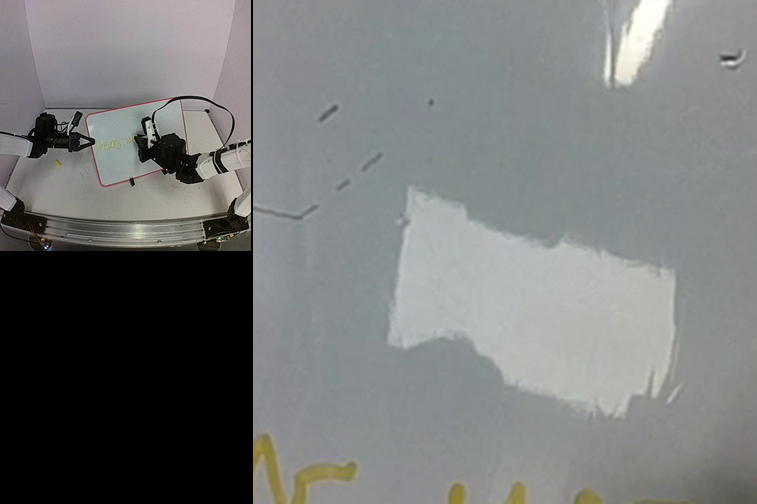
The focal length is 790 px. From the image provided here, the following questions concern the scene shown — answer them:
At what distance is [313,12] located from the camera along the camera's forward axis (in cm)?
15.2

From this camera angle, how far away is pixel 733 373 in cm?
13.1

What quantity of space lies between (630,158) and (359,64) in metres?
0.06

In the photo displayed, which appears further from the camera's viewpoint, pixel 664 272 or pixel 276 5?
pixel 276 5

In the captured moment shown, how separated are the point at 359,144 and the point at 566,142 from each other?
4.1cm

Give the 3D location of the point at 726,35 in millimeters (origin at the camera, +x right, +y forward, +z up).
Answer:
(38, 130, 38)

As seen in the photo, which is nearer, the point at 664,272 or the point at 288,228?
the point at 664,272

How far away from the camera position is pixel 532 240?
140mm

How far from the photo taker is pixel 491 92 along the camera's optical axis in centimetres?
14.2

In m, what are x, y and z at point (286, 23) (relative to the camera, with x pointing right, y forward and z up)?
(-0.046, 0.154, 0.047)

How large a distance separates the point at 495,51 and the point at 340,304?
5.7 cm

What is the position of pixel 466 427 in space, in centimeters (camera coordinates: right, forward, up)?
(-0.7, 14.4, -3.3)

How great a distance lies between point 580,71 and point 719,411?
0.07 metres

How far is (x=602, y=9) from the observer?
136 millimetres

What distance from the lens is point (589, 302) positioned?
5.41 inches

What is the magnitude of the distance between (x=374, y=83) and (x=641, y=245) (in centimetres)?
6.0

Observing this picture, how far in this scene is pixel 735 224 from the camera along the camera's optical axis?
130 mm

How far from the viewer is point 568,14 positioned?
0.14 metres

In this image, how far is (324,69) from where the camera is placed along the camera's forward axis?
151 mm

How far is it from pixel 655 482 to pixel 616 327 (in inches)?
1.14
